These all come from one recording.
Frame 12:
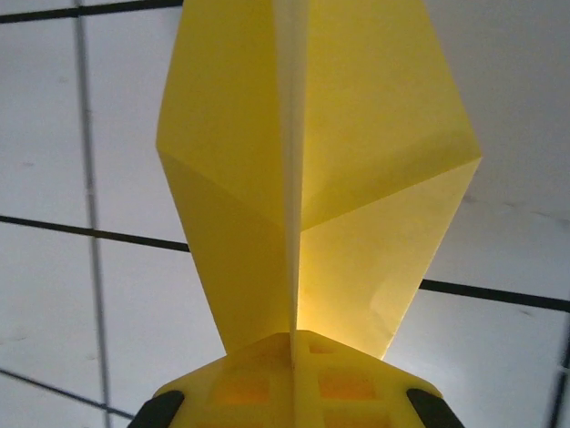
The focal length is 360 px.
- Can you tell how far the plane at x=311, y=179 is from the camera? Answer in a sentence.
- The depth is 7.5 cm.
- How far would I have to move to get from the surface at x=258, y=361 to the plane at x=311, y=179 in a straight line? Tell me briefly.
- Estimated: 3.9 cm.
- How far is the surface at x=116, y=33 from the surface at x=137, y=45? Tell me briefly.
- Roughly 1.2 cm.
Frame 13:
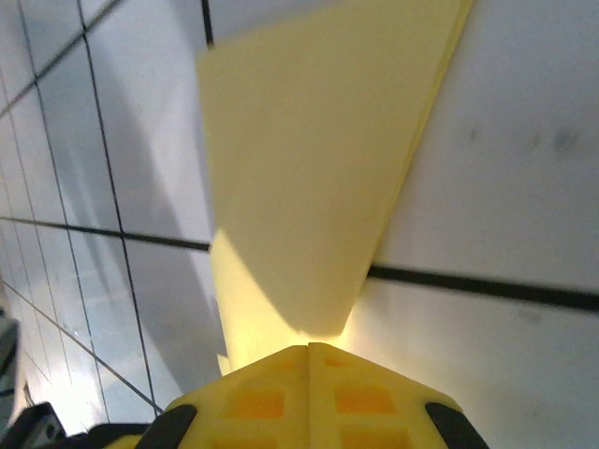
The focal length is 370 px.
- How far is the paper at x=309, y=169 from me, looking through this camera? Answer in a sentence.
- The depth is 8.2 cm.
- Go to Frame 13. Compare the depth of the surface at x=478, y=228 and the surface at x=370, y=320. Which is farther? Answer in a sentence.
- The surface at x=370, y=320 is the farther one.
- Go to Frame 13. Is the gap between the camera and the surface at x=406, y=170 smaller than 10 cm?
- Yes
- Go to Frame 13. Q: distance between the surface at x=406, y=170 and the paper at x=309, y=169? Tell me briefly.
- Looks like 2.1 cm.
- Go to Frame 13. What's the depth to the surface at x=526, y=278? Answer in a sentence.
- The surface at x=526, y=278 sits about 6.6 cm away.
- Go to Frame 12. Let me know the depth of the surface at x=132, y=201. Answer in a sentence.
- It's 16.5 cm away.
